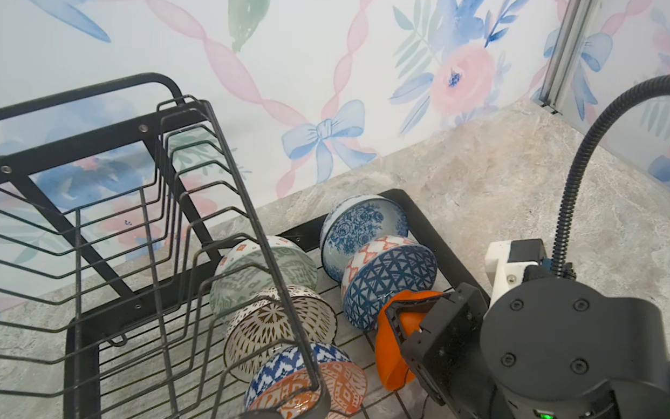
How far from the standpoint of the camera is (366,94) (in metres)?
0.59

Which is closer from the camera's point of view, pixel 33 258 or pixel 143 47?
pixel 143 47

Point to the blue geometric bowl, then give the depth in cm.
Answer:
(389, 285), 37.4 cm

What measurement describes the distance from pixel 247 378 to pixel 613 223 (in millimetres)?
541

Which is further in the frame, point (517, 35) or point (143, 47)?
point (517, 35)

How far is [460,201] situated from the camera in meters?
0.56

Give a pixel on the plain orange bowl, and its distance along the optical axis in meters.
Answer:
(390, 376), 0.333 meters

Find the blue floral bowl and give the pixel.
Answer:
(360,230)

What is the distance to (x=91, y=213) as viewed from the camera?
0.52m

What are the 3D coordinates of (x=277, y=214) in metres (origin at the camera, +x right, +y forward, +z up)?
(-0.087, 0.586, -0.011)

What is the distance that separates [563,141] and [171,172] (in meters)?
0.64

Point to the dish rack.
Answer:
[41,108]

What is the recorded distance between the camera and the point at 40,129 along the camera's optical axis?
0.45 meters

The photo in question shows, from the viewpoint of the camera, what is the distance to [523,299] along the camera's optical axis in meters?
0.16

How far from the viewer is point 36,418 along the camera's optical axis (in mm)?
421

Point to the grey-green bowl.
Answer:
[266, 275]

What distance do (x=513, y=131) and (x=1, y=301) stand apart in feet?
2.71

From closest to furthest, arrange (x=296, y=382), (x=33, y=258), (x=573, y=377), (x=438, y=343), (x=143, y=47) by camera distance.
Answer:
(x=573, y=377), (x=438, y=343), (x=296, y=382), (x=143, y=47), (x=33, y=258)

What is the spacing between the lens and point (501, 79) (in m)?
0.69

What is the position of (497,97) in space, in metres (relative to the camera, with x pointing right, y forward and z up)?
(0.330, 0.713, 0.210)

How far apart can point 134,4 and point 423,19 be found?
37.0 centimetres

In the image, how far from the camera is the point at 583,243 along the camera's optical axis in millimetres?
475

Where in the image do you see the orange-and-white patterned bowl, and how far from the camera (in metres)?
(344, 385), 0.330 metres
